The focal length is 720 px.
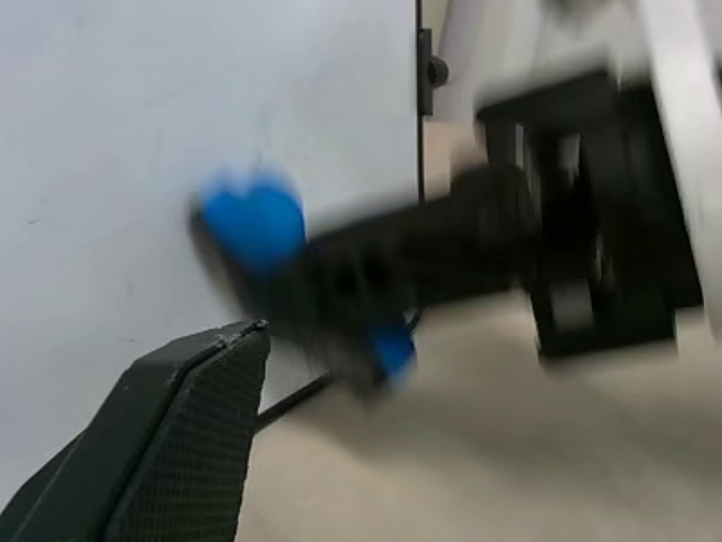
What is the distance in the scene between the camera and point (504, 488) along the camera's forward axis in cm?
21.1

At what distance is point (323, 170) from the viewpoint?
9.01 inches

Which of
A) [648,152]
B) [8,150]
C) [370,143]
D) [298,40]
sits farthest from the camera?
[370,143]

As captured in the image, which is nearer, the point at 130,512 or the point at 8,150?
the point at 130,512

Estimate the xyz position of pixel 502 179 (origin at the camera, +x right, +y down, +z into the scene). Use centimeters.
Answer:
(2.6, -1.7, 12.8)

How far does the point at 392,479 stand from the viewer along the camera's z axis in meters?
0.212

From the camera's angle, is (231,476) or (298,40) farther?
(298,40)

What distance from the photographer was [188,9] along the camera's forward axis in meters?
0.179

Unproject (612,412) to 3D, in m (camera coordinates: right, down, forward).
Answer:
(0.092, 0.052, 0.253)

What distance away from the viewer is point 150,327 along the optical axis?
0.180 m

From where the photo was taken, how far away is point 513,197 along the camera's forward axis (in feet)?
0.416

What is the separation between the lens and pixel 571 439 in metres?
0.236

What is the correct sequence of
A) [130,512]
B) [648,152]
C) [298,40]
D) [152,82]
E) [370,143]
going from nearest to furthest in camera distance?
[130,512] < [648,152] < [152,82] < [298,40] < [370,143]

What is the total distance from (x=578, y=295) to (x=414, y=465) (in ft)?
0.331

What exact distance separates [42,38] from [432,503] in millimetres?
151

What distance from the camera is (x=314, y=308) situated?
0.170 m

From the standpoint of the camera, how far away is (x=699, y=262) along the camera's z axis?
115mm

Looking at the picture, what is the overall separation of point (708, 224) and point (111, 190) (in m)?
0.127

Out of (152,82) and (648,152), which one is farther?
(152,82)

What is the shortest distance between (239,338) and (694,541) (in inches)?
6.38

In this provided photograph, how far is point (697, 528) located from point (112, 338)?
0.169 metres

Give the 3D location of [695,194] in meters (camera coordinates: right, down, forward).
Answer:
(0.055, -0.013, 0.112)

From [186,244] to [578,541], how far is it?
0.133 metres
